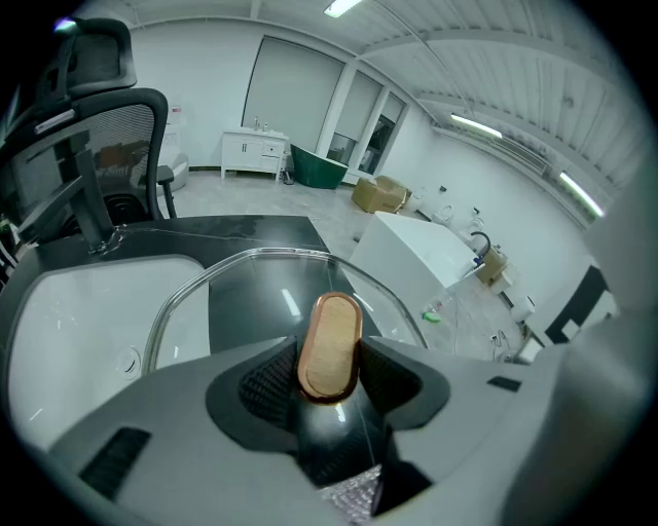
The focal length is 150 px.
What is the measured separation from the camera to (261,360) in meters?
0.074

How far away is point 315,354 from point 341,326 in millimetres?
25

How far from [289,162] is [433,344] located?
3.365 m

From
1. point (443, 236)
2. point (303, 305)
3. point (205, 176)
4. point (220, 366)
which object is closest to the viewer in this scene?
point (220, 366)

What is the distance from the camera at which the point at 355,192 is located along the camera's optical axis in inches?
112.49

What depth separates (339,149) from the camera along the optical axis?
3.114 m

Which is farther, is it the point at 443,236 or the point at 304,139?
the point at 304,139

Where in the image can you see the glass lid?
(261, 294)

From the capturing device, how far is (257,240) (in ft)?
0.759

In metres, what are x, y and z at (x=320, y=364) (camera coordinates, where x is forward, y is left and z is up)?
(0.074, 0.004, -0.055)

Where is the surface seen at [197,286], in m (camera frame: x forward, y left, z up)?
(0.140, 0.142, -0.027)

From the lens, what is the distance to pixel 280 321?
15.5 cm

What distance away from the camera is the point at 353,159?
3.381 m

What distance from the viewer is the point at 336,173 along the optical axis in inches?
110.27

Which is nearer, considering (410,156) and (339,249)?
(339,249)

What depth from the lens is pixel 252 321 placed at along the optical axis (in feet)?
0.473

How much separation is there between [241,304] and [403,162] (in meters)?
5.126

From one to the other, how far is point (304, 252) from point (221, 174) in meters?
2.813
